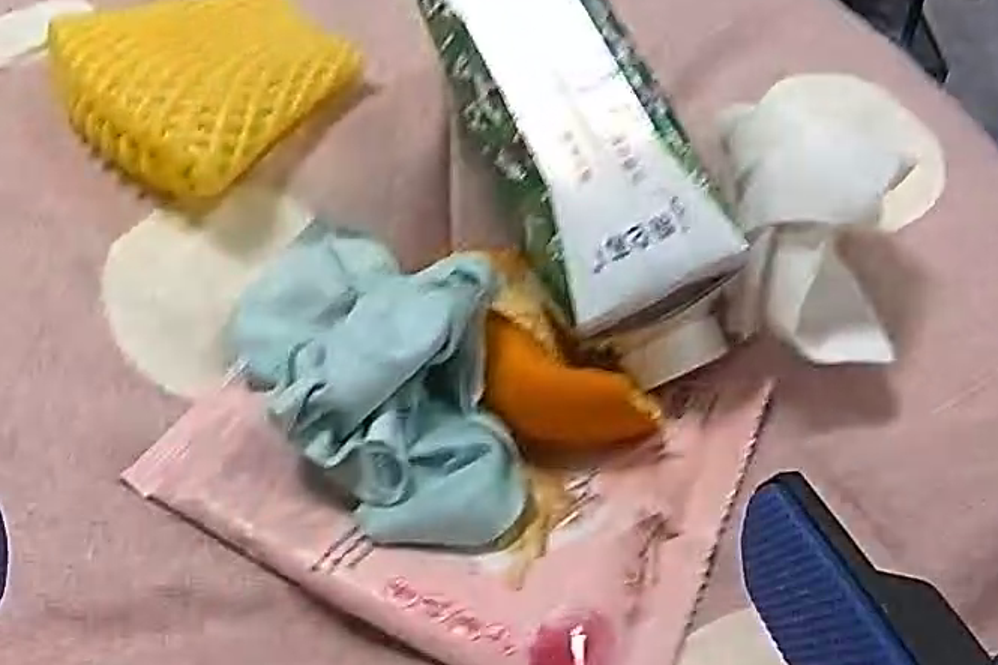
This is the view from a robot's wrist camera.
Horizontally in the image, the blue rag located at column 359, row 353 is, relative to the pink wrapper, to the left.
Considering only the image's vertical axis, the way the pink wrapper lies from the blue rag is down.
